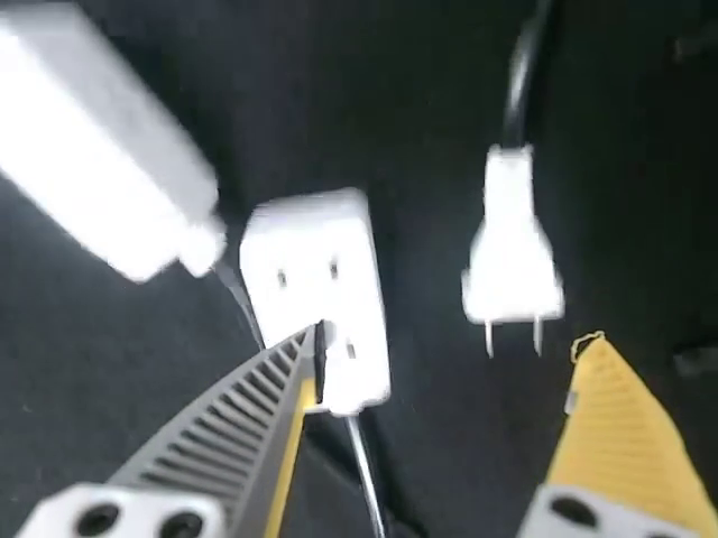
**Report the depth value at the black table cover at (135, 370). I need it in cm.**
14.9 cm.

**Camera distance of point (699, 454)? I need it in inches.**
6.1 in.

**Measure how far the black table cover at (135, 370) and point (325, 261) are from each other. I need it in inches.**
2.9 in.

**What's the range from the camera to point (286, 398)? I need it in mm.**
100 mm.

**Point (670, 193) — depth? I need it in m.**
0.124 m.

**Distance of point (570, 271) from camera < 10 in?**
Yes.

